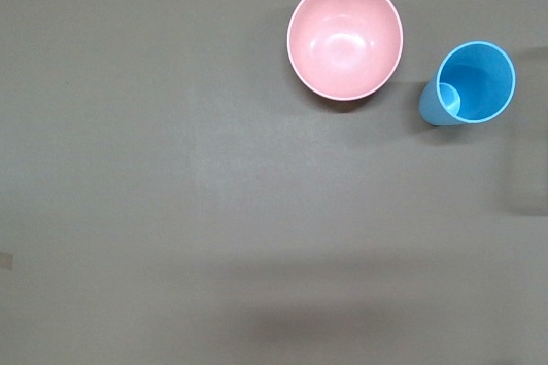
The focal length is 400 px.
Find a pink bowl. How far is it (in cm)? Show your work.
Location: (344, 39)
Edges: (287, 47), (402, 47)
Apparent size = 402 - 287 = 115 px
Physical size ~ 13.6 cm
Depth = focal length * physical size / apparent size = 400 * 13.6 / 115 = 47.3 cm
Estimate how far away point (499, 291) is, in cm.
54.8
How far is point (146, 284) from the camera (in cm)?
55.5
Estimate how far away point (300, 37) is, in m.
0.483
